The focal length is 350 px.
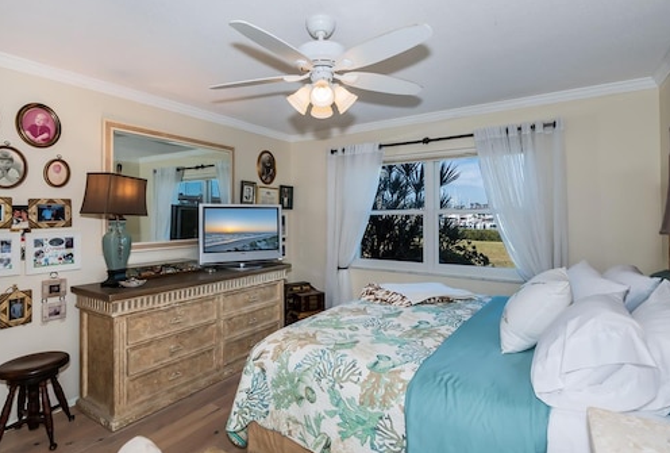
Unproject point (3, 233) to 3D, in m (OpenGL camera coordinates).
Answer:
(-2.11, -0.05, -2.27)

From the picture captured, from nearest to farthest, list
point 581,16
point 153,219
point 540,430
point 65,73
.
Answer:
point 540,430 < point 581,16 < point 65,73 < point 153,219

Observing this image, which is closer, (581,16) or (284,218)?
(581,16)

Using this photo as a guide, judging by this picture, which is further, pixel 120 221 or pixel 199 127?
pixel 199 127

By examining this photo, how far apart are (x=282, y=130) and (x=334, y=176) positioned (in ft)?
2.71

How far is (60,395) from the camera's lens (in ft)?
7.49

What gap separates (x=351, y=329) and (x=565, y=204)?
2.17m

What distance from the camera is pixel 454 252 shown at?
3.56m

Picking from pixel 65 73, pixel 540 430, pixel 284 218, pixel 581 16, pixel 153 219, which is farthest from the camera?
pixel 284 218

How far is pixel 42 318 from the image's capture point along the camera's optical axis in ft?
7.97

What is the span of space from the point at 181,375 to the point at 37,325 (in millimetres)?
1010

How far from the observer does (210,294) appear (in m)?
2.87

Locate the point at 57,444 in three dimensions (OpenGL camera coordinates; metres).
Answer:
(-1.68, -1.32, -2.14)

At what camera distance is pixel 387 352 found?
1.68 metres

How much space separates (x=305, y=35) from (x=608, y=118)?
2.49 metres

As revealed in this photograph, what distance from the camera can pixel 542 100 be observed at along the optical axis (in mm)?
2977

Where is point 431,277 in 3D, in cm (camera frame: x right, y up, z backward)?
(100, -53, -359)

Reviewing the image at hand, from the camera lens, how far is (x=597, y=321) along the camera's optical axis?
4.08 feet

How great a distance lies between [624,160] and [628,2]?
4.77ft

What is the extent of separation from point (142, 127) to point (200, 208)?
806 mm

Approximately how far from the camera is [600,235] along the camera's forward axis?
2814 millimetres

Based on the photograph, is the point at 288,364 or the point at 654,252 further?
the point at 654,252

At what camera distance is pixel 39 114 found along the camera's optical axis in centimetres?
243
